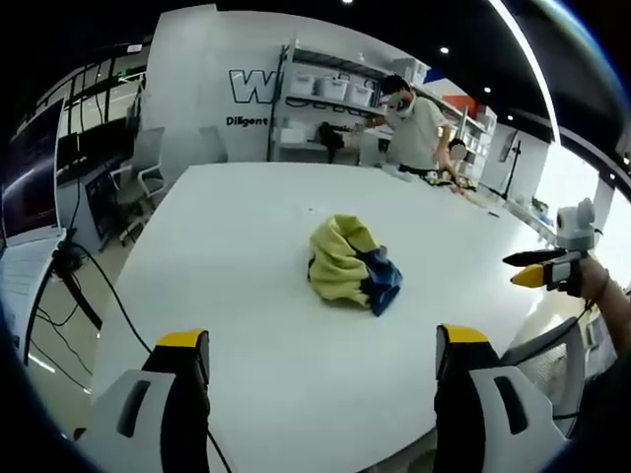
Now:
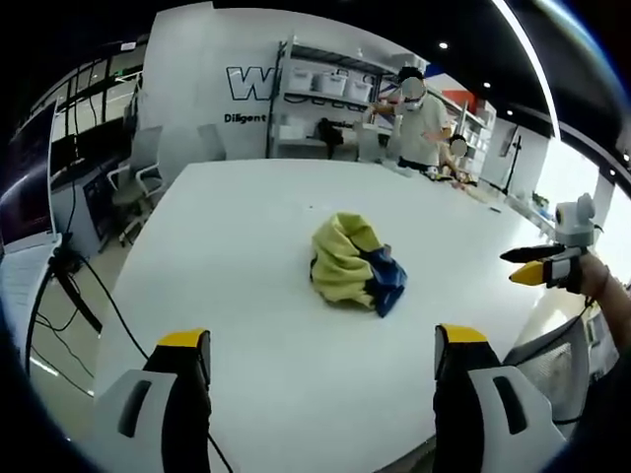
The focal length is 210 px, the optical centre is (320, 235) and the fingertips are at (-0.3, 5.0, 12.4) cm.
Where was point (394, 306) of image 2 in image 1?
[390, 306]
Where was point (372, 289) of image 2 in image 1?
[367, 288]
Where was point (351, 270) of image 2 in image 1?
[347, 269]
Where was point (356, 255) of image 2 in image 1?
[352, 255]
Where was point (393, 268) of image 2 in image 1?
[389, 269]
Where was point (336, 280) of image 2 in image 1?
[333, 279]
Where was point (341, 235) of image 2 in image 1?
[338, 235]
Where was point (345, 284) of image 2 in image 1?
[341, 283]
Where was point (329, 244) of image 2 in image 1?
[327, 245]
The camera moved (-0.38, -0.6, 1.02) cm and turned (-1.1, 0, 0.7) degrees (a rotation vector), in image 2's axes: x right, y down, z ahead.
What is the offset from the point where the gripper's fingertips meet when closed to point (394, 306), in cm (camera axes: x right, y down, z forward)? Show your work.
Same point in image 1: (390, 306)
Lens distortion: small
With the camera's turn undone = (390, 306) rotated by (1.1, 0, -0.7) degrees = (390, 301)
Parallax in y = 301 − 306 = -5 px, too small to triangulate
Depth by eye ≈ 32.8 cm
Right of the camera ≈ 12.8 cm
Down from the camera ≈ 12.2 cm
Offset = (right, down, depth) − fingertips = (12.8, 12.2, 32.8) − (-0.3, 5.0, 12.4) = (13.1, 7.2, 20.4) cm
Between the fingers? no
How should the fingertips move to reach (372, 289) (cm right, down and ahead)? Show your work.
Same point in image 1: (367, 288)
Lens distortion: small
With the camera's turn undone = (367, 288) rotated by (1.1, 0, -0.7) degrees = (367, 283)
Parallax in y = 283 − 289 = -6 px, too small to triangulate
Depth by eye ≈ 31.7 cm
Right of the camera ≈ 8.3 cm
Down from the camera ≈ 8.4 cm
Offset = (right, down, depth) − fingertips = (8.3, 8.4, 31.7) − (-0.3, 5.0, 12.4) = (8.6, 3.4, 19.3) cm
Between the fingers? no
